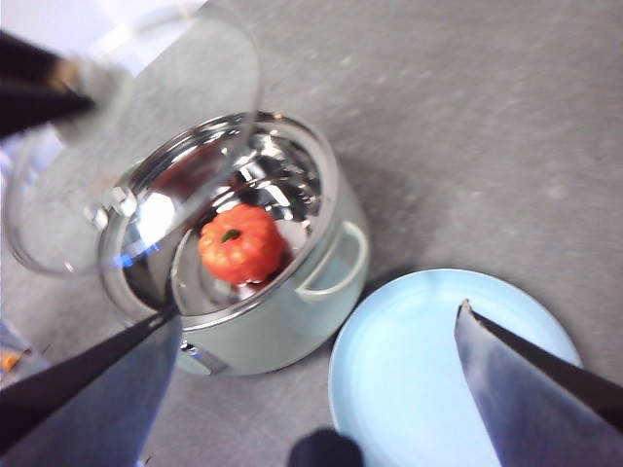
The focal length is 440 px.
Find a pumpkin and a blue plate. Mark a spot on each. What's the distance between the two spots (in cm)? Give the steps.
Pumpkin: at (240, 243), depth: about 39.9 cm
Blue plate: at (401, 399), depth: about 38.0 cm
Gap in the image plane: about 19.6 cm
Depth gap = 39.9 - 38.0 = 1.9 cm
Straight-line distance = sqrt(gap in the image plane^2 + depth gap^2) = sqrt(19.6^2 + 1.9^2) = 19.7 cm
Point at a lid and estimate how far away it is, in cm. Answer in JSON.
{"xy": [173, 70], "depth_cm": 80.0}
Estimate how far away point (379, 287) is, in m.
0.449
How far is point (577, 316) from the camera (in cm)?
37.4
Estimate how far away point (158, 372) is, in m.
0.112
